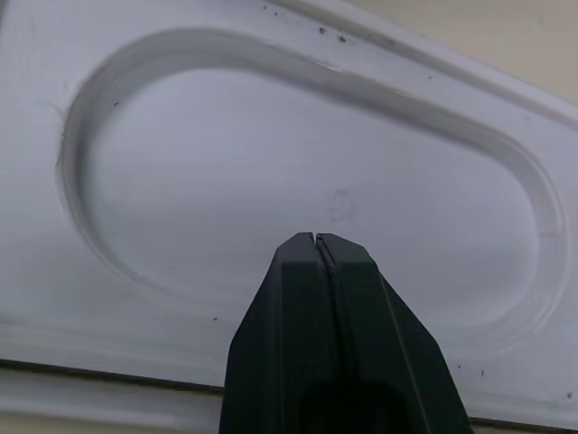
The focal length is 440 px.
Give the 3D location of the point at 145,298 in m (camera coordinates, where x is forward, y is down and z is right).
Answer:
(0.086, 0.016, -0.028)

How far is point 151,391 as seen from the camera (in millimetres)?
84

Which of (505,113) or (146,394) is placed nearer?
(146,394)

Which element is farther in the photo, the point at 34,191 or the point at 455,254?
the point at 455,254

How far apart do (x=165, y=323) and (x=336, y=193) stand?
5.0 centimetres

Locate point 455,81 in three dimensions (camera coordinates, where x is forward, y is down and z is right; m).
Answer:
(0.120, -0.037, 0.045)

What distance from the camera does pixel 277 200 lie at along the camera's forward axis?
0.337 feet

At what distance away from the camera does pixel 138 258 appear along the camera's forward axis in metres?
0.089

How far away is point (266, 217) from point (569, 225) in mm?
93

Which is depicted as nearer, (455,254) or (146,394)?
(146,394)

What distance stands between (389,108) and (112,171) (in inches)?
2.76

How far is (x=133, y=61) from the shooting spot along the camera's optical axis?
91 millimetres

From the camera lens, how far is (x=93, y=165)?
0.292 feet

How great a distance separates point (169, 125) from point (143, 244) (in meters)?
0.027

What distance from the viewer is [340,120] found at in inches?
4.34

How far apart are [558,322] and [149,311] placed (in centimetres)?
11.1

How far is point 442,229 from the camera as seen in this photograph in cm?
11.8

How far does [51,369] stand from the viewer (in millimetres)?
79

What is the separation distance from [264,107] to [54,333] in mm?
65

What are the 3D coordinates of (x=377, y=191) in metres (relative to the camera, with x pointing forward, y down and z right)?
(0.112, -0.007, 0.022)

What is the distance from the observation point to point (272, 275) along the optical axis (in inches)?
3.02
